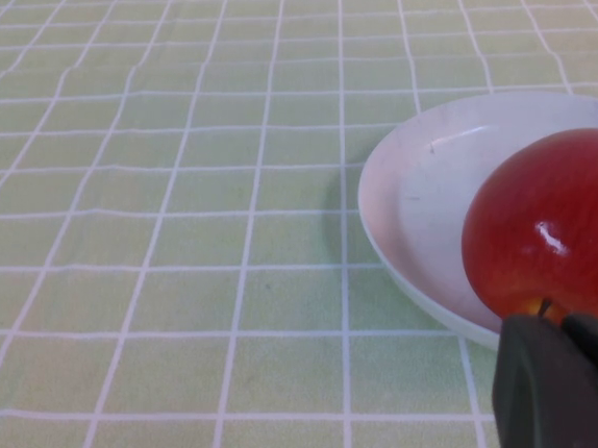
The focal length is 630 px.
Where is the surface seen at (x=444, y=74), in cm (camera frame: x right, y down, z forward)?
(9.9, -10.1, 43.1)

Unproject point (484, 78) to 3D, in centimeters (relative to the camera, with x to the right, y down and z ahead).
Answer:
(12.4, -9.7, 42.4)

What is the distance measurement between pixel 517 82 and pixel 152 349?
291 millimetres

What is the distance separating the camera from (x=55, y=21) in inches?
21.03

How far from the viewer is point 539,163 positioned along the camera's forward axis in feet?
0.754

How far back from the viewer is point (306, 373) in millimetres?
258

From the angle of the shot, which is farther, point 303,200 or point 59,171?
point 59,171

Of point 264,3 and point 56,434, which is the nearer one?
point 56,434

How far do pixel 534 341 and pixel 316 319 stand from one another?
187 mm

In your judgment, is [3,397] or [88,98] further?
[88,98]

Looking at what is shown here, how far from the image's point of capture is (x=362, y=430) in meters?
0.238

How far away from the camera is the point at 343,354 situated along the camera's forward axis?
10.39 inches

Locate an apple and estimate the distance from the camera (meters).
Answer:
(556, 230), 0.215 meters

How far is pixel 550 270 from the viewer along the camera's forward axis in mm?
216

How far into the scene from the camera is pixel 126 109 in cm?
42.2

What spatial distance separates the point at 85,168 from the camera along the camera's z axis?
0.375 metres

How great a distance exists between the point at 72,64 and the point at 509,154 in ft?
1.046
